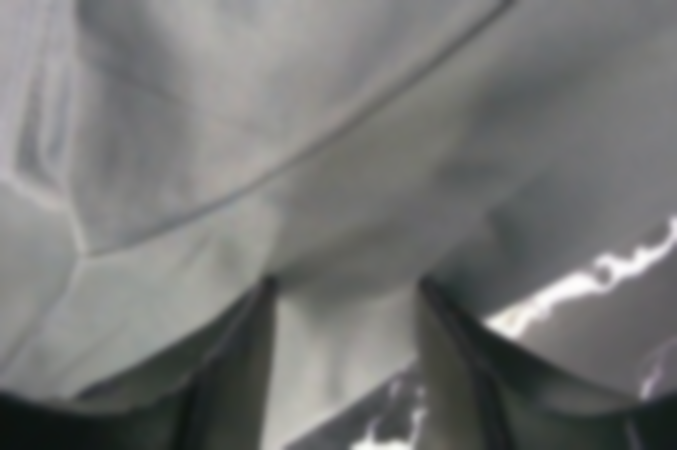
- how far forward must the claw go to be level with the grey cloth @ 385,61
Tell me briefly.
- I'd say 2.2 cm.
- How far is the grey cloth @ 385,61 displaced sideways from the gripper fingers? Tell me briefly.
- About 1.0 cm to the right, I think.
